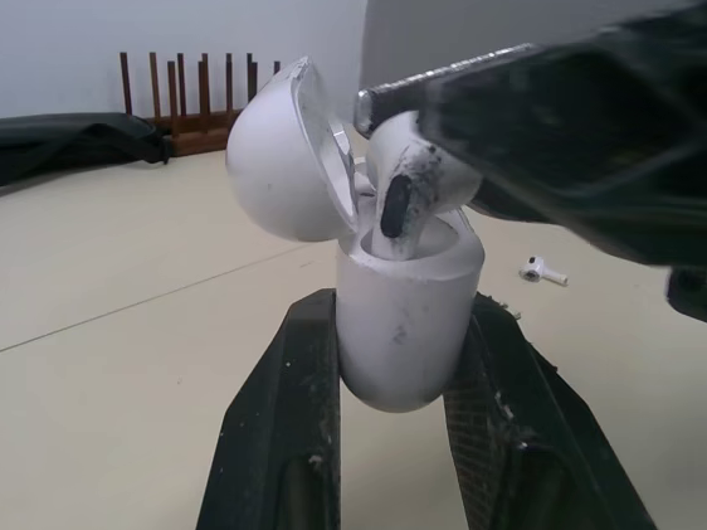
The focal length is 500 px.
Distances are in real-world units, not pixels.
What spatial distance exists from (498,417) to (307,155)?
40mm

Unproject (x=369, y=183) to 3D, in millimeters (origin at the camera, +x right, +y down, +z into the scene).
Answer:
(2, -12, 70)

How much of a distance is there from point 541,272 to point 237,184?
26.7 centimetres

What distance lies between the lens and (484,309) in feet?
0.251

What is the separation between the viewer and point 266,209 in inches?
2.60

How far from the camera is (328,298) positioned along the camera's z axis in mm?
80

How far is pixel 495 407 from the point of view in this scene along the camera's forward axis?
0.061m

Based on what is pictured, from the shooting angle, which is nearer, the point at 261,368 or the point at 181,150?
the point at 261,368

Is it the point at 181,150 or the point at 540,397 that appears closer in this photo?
the point at 540,397

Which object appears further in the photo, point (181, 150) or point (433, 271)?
point (181, 150)

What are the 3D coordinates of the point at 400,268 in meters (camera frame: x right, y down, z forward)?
(0.006, 0.000, 0.064)

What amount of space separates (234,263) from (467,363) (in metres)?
0.249

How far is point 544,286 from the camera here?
0.968ft

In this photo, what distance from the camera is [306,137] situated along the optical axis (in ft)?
0.203

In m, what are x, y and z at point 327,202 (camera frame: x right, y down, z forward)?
(-0.003, -0.008, 0.064)

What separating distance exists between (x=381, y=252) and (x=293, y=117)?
2.1 centimetres

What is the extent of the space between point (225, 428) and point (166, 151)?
18.10 inches

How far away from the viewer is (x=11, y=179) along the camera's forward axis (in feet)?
1.299

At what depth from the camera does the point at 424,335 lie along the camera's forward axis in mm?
68

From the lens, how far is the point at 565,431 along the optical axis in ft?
0.198
